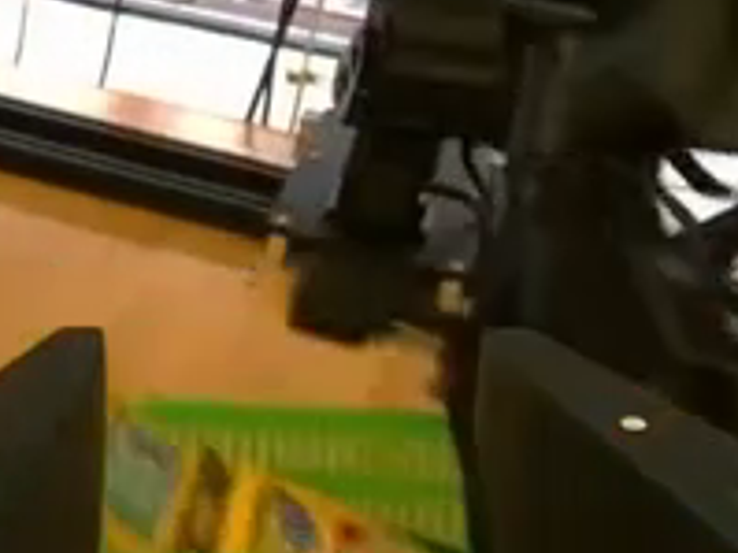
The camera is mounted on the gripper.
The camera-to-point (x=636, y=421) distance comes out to 90 millimetres.
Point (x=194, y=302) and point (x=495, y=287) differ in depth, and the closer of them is point (x=495, y=287).
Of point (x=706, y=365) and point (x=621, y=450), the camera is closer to point (x=621, y=450).
